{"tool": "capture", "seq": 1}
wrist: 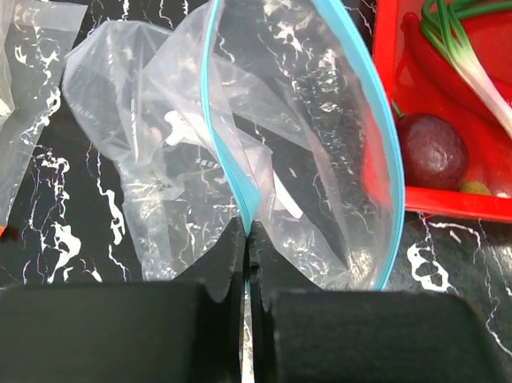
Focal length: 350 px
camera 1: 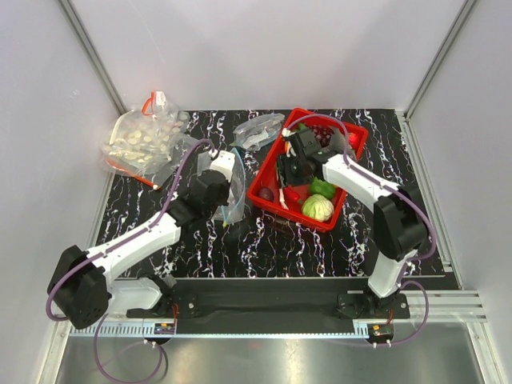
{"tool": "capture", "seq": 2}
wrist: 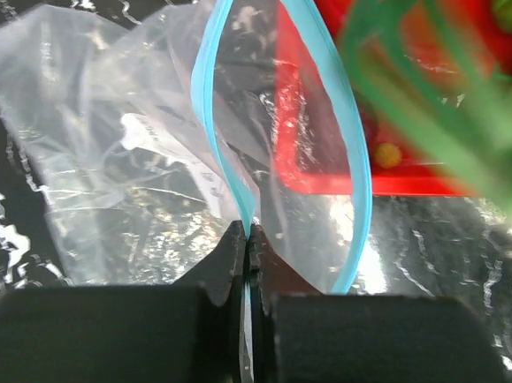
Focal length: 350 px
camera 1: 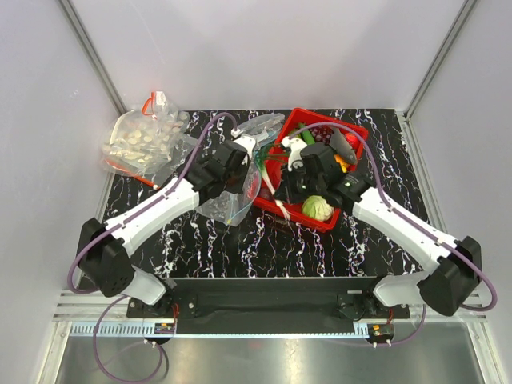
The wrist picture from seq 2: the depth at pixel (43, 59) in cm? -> 30.9
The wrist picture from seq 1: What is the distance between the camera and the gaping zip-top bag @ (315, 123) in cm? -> 31.0
